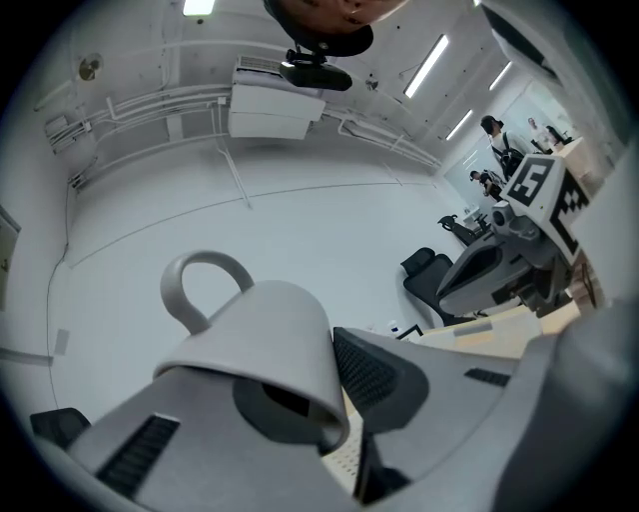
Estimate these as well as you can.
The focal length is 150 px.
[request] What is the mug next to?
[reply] The mug is next to the grey gripper's fingers, which have black textured pads.
[request] The spot at x=205, y=225 vs the spot at x=222, y=179, which is nearer the lens?
[reply] The spot at x=205, y=225
[request] What depth would a depth sensor at the camera report for the spot at x=409, y=332? Round it. Spell it out.
[reply] Fifty-six centimetres
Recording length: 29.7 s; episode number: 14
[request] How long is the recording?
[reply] The recording is 29.7 s long.
[request] Measured from the camera, is the cup near x=255, y=345 farther than the spot at x=223, y=204? True or false?
[reply] False
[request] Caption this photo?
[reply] A wide-angle wrist view of a gripper with a light grey mug in a white room.
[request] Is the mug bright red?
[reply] No, the mug is light grey.
